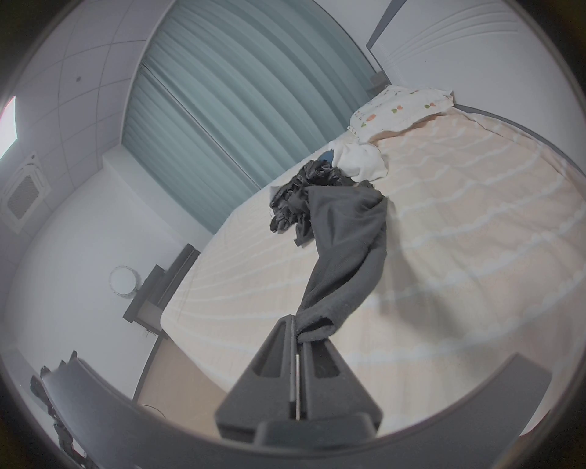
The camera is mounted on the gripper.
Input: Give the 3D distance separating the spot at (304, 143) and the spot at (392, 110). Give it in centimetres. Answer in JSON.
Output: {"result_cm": 114.3}
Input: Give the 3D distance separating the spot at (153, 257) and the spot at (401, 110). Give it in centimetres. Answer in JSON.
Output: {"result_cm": 353.8}
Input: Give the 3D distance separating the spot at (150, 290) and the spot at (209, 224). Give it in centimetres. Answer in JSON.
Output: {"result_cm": 155.2}
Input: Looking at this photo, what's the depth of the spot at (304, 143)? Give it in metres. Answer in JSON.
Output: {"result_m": 1.463}
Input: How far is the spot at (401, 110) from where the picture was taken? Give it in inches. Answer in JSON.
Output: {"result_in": 16.4}
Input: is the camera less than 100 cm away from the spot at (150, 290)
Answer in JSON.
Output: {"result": false}
